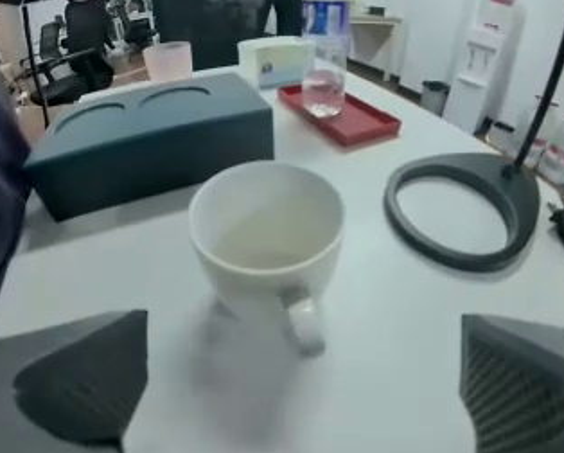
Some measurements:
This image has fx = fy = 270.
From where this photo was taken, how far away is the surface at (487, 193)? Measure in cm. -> About 24.6 centimeters
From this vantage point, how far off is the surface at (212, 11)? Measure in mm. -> About 814 millimeters
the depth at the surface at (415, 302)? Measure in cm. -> About 18.0 centimeters
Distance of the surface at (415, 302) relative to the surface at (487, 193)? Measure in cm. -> About 16.8 centimeters
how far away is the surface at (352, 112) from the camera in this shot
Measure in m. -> About 0.389 meters
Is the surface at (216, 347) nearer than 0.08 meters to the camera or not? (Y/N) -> N
